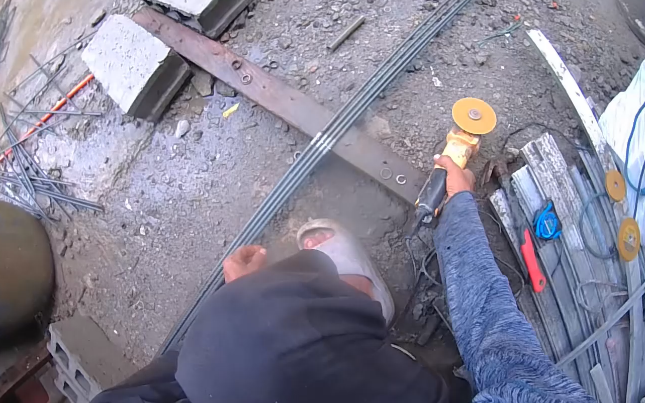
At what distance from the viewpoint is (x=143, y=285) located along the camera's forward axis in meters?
0.75

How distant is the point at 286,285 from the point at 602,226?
80.7 cm

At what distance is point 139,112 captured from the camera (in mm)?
703

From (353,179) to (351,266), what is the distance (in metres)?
0.20

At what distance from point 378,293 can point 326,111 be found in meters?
0.41

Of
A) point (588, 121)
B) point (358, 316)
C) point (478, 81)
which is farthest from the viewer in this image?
point (478, 81)

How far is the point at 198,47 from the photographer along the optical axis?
2.274 ft

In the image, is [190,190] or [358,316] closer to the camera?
[358,316]

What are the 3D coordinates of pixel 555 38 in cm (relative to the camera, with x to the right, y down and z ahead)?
(68.8, -50.7, 63.4)

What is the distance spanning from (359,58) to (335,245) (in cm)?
46.4

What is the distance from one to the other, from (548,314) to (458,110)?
1.804 ft

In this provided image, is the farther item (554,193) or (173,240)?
(173,240)

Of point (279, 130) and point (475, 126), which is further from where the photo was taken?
point (279, 130)

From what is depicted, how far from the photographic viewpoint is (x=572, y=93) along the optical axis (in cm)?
53.8

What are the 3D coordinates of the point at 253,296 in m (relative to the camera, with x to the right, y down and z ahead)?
(-0.043, 0.059, 0.183)

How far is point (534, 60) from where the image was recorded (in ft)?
2.17

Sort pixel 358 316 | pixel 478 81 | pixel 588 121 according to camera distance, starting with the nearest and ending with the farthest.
1. pixel 358 316
2. pixel 588 121
3. pixel 478 81

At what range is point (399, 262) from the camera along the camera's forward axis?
0.68 m

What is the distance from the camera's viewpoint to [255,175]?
74.4 centimetres

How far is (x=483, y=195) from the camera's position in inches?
26.37

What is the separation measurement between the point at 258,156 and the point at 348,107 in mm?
251

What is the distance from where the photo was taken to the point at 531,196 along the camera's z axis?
596 mm

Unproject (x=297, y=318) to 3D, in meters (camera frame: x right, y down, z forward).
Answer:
(-0.015, 0.069, 0.174)
